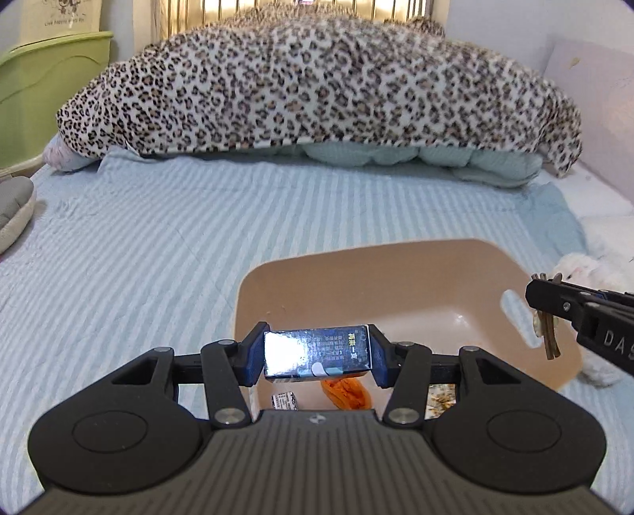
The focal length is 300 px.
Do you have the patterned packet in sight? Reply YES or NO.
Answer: YES.
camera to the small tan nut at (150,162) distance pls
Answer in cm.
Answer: No small tan nut visible.
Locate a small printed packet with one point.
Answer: (285,401)
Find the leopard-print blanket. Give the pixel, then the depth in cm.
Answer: (317,79), 55.0 centimeters
